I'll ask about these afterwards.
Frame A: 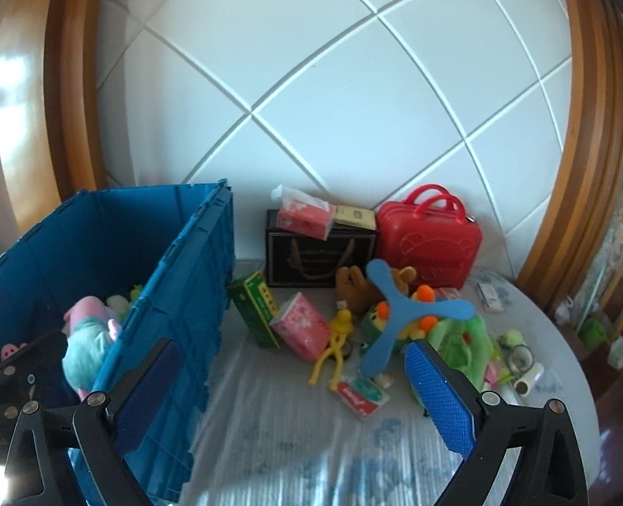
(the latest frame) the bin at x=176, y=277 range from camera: 0.300 meters
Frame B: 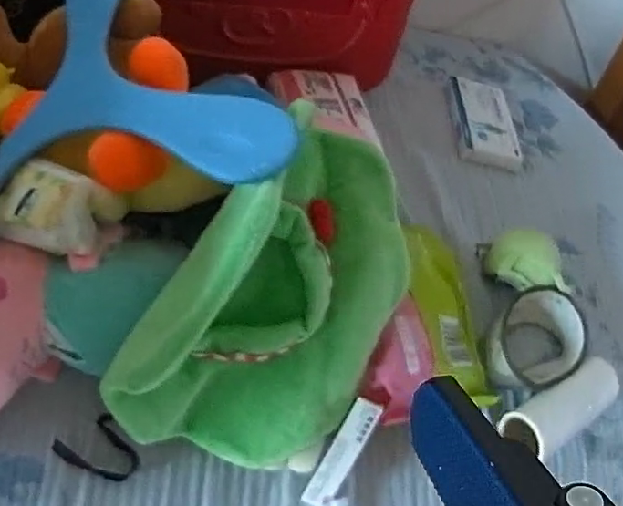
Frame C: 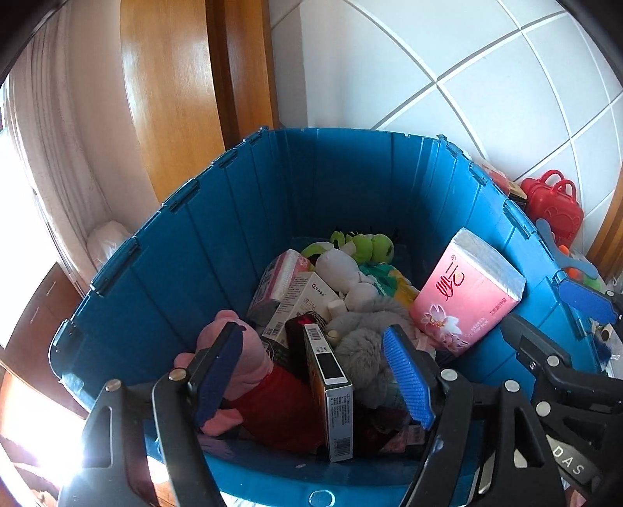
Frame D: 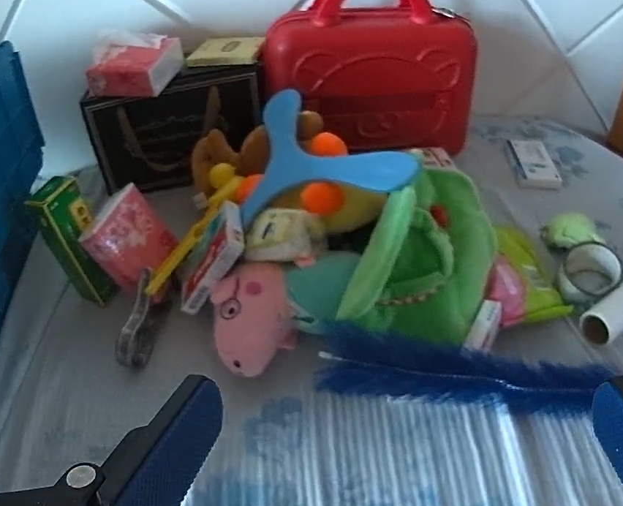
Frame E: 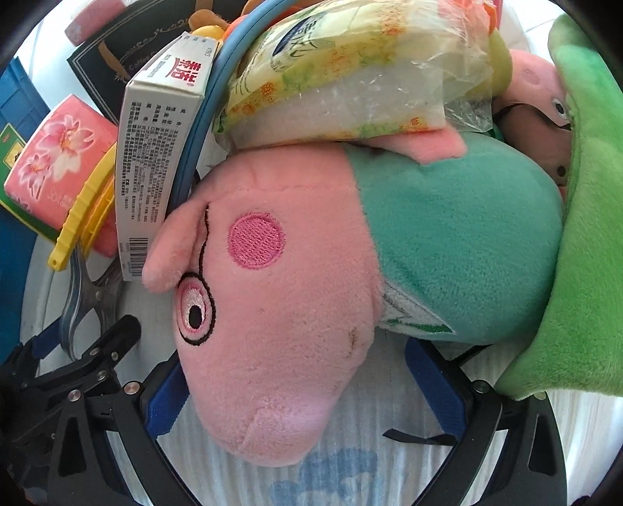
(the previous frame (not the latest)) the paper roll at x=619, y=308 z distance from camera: 0.409 meters
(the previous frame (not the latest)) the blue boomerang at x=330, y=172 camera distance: 0.442 meters
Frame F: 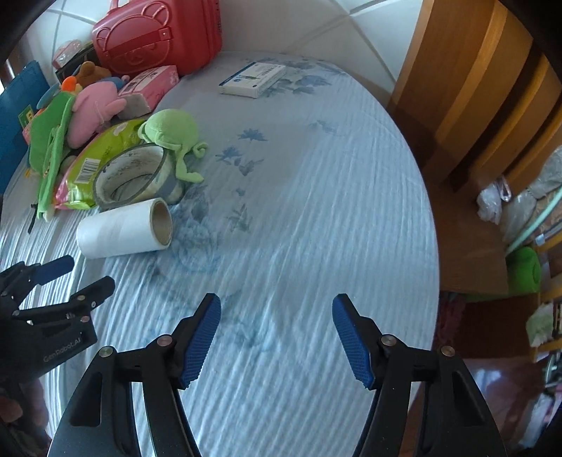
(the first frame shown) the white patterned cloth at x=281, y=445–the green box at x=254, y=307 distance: 0.266 meters
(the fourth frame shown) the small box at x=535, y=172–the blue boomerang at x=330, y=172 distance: 0.381 meters
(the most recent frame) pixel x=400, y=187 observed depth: 0.222 meters
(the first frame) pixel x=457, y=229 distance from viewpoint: 0.621 meters
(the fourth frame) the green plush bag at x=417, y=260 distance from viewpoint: 0.439 meters
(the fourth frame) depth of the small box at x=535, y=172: 0.632 meters
